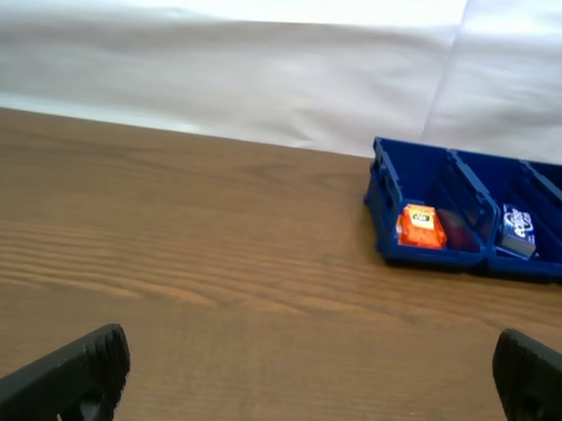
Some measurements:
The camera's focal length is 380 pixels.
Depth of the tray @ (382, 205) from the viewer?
The tray @ (382, 205) sits about 43.0 centimetres away.
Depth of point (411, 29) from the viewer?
Point (411, 29) sits about 52.9 centimetres away.
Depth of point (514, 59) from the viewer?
Point (514, 59) sits about 54.4 centimetres away.
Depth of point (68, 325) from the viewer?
Point (68, 325) sits about 29.2 centimetres away.
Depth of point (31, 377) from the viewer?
Point (31, 377) sits about 7.3 centimetres away.
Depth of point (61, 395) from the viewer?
Point (61, 395) sits about 8.0 centimetres away.
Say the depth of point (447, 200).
I'd say 46.1 centimetres.
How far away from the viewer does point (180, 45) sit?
Its depth is about 55.3 centimetres.
